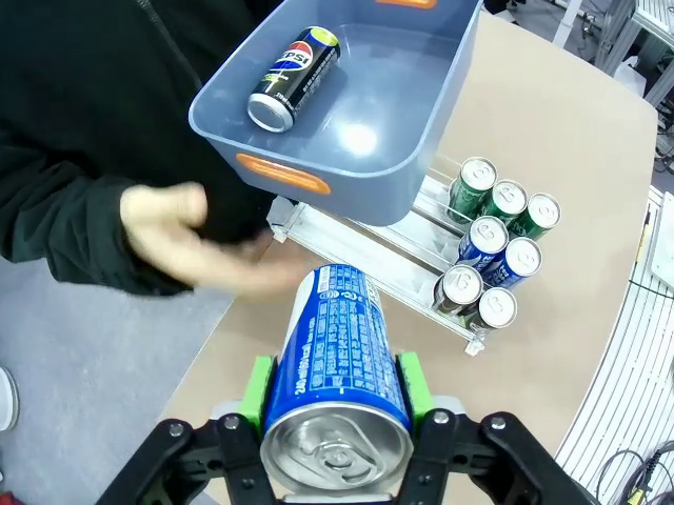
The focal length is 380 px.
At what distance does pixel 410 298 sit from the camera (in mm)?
580

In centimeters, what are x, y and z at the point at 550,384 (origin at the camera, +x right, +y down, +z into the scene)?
(34.5, 21.2, 52.5)

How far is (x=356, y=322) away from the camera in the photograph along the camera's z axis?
0.475 feet

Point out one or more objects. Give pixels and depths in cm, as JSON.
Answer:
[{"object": "dispenser", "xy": [348, 238], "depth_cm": 62.1}]

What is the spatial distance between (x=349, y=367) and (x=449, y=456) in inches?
1.64

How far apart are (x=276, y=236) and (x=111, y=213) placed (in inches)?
13.94

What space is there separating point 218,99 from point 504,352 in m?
0.534

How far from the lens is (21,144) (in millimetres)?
324

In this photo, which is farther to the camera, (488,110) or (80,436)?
(80,436)

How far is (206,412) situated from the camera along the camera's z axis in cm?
56.2

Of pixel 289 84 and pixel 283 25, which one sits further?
pixel 283 25

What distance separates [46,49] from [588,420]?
1060 mm

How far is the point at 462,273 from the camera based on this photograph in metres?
0.468

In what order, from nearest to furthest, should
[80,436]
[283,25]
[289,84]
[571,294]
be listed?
[289,84]
[283,25]
[571,294]
[80,436]

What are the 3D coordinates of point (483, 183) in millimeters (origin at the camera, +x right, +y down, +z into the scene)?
(197, -96, 482)

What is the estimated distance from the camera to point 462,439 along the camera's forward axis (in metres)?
0.097

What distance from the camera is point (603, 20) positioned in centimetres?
176.9

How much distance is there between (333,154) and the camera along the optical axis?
37.3 cm
